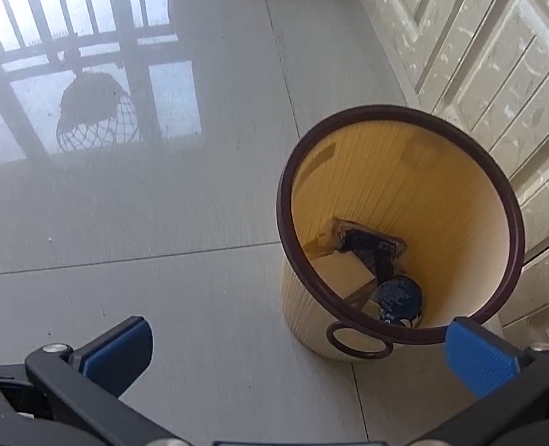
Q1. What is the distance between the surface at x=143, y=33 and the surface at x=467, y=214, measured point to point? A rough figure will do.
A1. approx. 72 centimeters

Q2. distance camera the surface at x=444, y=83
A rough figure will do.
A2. approx. 62 centimeters

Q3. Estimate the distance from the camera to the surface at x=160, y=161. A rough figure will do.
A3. approx. 70 centimeters

